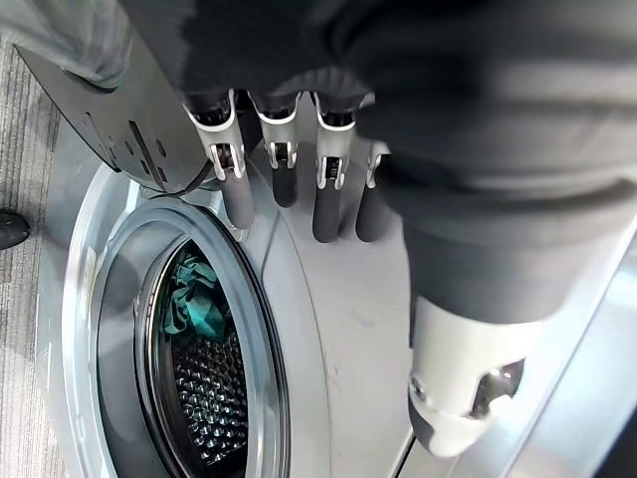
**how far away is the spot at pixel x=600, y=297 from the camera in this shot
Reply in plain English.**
Approximately 4.4 inches.

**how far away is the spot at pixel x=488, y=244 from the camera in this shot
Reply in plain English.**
Approximately 2.4 inches.

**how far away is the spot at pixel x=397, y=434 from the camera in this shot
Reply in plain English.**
Approximately 6.0 inches.

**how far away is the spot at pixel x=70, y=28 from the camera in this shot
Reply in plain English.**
Approximately 6.3 inches.

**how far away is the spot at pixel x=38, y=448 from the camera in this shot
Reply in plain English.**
Approximately 26.5 inches.

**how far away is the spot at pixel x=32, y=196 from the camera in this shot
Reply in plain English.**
Approximately 20.3 inches.

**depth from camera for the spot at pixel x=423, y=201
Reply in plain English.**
Estimated at 2.5 inches.

